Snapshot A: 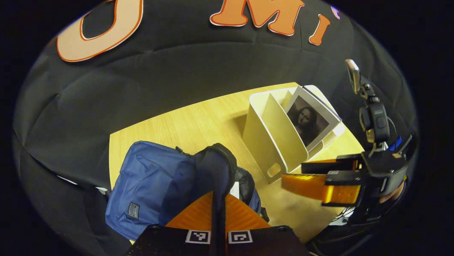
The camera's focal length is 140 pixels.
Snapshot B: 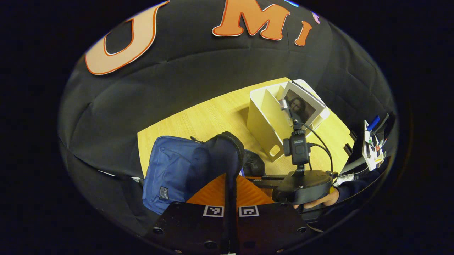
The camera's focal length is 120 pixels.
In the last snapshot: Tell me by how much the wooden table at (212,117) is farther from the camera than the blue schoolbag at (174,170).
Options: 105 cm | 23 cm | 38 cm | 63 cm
23 cm
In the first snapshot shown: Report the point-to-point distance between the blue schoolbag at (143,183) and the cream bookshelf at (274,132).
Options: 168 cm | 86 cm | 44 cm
44 cm
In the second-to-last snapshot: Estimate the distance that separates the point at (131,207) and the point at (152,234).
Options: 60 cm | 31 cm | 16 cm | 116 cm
31 cm
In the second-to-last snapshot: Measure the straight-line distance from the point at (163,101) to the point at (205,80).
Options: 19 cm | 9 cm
19 cm
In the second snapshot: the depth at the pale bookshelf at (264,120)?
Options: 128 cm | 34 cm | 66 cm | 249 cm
34 cm
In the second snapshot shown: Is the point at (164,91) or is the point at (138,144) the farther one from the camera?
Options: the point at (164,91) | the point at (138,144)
the point at (138,144)
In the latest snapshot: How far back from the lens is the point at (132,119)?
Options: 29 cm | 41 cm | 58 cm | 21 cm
41 cm
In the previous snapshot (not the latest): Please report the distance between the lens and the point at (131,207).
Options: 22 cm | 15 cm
22 cm
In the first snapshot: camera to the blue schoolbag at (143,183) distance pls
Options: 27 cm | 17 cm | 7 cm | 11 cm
27 cm
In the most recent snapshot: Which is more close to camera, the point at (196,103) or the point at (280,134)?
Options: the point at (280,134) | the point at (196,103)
the point at (280,134)
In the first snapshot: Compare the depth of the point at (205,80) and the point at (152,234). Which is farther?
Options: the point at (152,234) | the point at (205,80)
the point at (205,80)
